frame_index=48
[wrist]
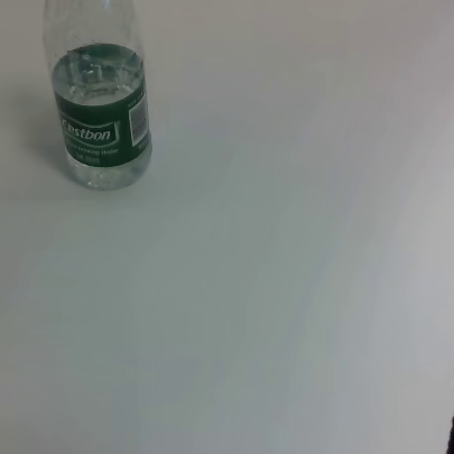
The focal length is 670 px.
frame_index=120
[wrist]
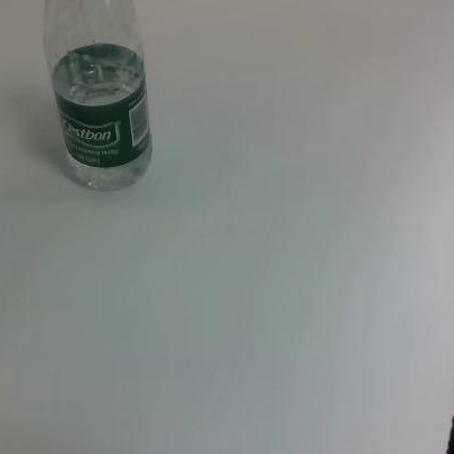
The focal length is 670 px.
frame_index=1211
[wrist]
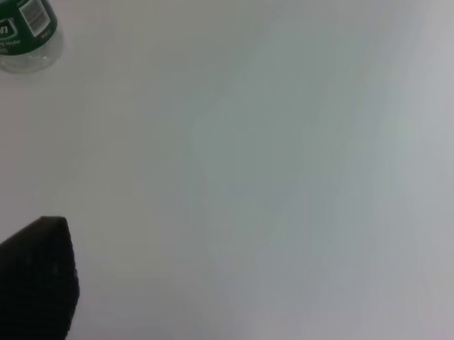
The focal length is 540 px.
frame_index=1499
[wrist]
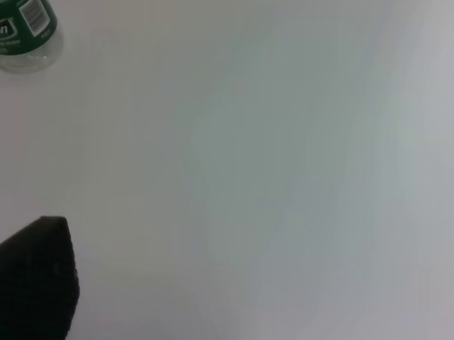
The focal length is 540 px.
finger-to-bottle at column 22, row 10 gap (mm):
340
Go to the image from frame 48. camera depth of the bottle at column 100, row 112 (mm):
413
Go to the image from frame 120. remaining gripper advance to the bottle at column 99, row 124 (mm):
325
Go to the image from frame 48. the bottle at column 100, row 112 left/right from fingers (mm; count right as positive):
-52
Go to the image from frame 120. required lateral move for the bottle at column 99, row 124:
left
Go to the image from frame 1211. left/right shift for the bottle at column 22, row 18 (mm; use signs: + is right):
-188
